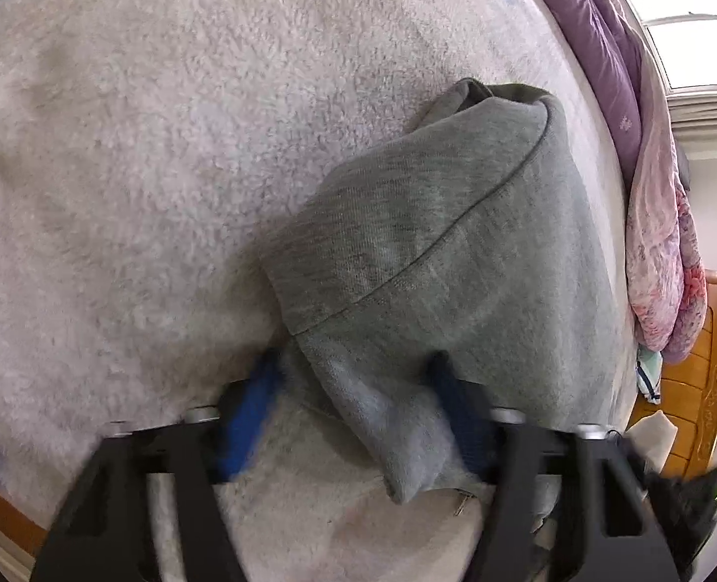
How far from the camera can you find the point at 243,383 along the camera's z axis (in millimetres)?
90

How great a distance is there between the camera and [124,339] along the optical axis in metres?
0.08

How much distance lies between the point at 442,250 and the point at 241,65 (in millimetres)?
105

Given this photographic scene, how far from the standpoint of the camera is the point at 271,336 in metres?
0.11

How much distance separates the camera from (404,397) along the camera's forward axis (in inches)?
4.51

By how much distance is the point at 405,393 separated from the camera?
0.12m

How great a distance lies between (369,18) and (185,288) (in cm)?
16.1

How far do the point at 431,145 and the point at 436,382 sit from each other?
0.283 feet

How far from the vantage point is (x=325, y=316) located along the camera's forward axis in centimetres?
9.8

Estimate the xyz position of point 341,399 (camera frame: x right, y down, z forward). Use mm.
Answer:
(-6, 39, 104)

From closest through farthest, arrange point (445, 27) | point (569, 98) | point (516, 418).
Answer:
1. point (516, 418)
2. point (445, 27)
3. point (569, 98)

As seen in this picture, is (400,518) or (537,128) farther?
(400,518)

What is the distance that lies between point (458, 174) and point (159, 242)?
4.08 inches

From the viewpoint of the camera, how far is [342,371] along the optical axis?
104 millimetres

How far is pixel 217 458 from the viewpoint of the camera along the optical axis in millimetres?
63

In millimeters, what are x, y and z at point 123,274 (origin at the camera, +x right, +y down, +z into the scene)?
(-77, -4, 78)

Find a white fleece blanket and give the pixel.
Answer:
[155,131]

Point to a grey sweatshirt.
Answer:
[434,235]
